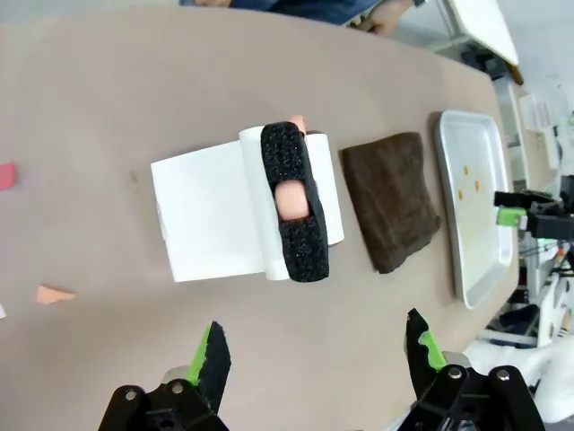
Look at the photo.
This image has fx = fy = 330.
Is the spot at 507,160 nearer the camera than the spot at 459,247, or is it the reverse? the spot at 459,247
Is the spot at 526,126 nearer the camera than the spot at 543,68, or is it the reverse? the spot at 526,126
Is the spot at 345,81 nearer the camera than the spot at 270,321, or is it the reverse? the spot at 270,321
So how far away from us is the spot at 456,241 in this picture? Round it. 49 cm
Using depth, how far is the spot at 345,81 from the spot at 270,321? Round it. 30 cm
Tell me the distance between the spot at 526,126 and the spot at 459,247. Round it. 161 cm
